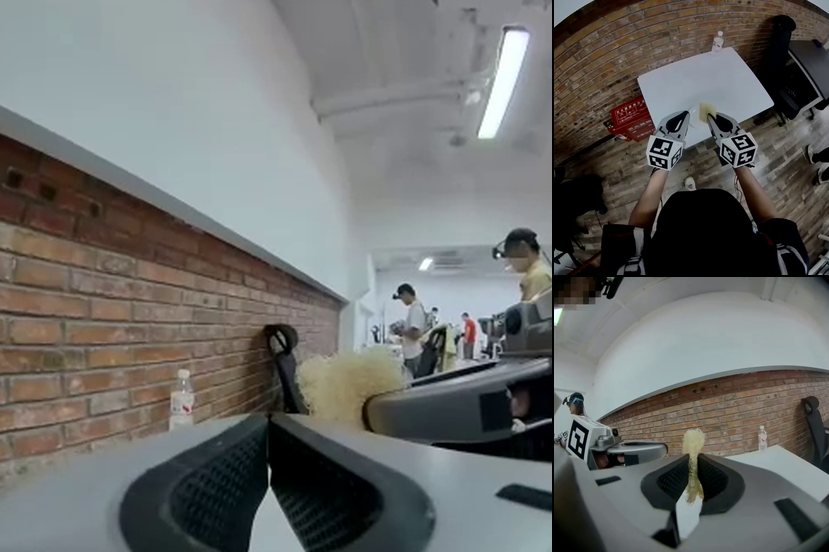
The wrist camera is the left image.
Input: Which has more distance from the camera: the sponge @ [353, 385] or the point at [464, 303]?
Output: The point at [464, 303].
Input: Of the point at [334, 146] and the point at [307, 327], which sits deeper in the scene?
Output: The point at [334, 146].
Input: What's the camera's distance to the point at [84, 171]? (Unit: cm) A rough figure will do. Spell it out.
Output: Fifty centimetres.
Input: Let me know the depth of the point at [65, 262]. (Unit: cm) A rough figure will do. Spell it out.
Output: Forty-seven centimetres.
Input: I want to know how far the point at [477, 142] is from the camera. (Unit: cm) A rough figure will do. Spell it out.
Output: Two hundred forty-four centimetres.
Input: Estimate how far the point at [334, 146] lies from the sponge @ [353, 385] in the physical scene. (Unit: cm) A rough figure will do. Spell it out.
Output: Two hundred eighty-nine centimetres.
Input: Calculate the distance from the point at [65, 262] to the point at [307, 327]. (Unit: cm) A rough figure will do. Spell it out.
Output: One hundred seventy-two centimetres.
